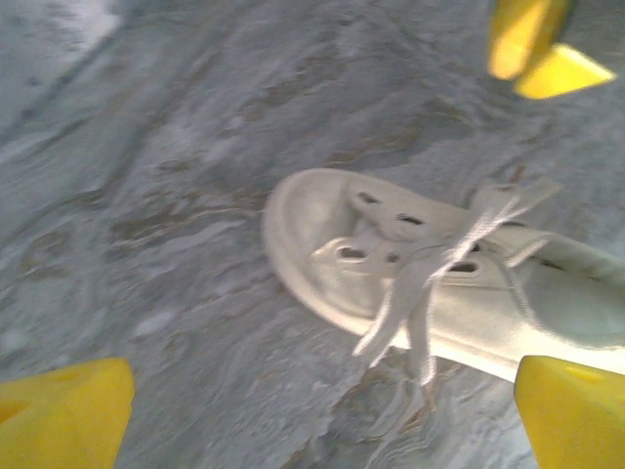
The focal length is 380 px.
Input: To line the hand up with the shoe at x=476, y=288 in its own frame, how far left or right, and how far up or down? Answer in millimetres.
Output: It's 78 millimetres right and 36 millimetres down in the gripper's frame.
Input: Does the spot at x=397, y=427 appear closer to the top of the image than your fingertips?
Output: No.
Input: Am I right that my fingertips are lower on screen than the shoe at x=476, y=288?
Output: Yes.
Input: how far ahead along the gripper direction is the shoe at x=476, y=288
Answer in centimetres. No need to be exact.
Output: The shoe at x=476, y=288 is 9 centimetres ahead.
